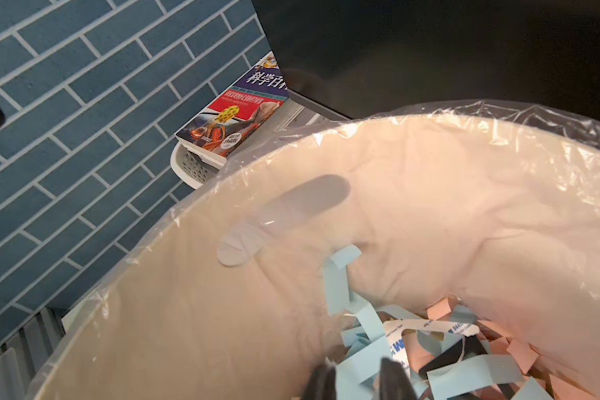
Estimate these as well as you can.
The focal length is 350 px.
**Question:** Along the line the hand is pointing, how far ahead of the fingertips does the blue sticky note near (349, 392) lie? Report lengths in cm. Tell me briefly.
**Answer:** About 11.1 cm along the axis.

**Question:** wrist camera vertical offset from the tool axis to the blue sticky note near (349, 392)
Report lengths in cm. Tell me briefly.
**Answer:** Estimate: 17.7 cm down.

